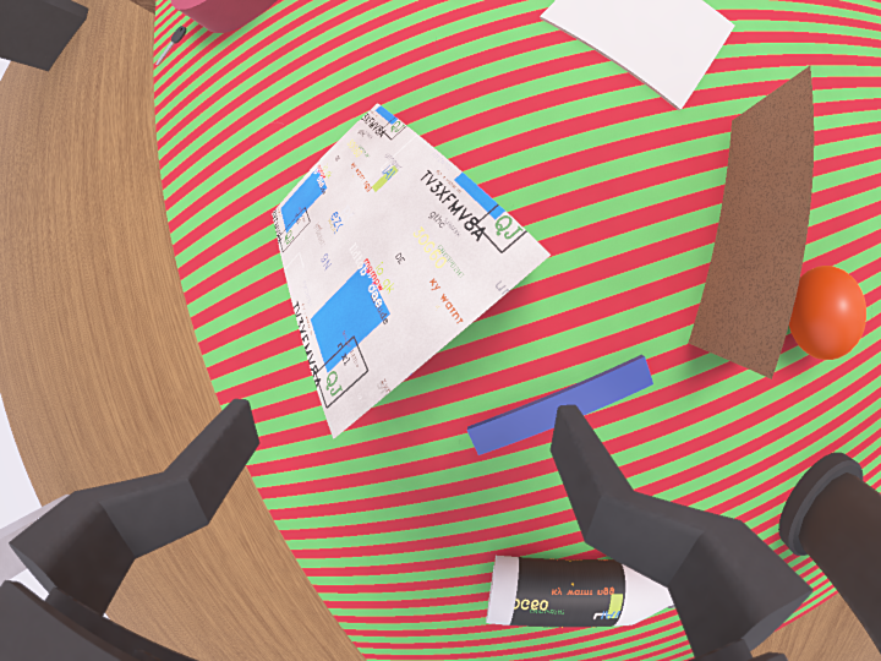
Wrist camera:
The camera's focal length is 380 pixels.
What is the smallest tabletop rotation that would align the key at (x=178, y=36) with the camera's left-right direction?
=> Approximately 45°.
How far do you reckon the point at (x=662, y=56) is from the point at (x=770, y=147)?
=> Approximately 9.2cm.
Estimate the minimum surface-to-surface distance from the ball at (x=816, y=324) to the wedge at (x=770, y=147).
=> Approximately 1.9cm.
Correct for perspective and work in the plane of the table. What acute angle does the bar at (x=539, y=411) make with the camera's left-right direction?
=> Approximately 25°.
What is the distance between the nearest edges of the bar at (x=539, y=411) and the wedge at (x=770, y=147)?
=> Approximately 3.1cm.
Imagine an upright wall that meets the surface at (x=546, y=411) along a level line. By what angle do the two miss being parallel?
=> Approximately 90°.
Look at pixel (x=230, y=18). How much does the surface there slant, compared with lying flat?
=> Approximately 90°.
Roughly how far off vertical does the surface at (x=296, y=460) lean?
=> Approximately 90°.
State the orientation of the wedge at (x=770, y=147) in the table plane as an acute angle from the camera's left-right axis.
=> Approximately 75°.
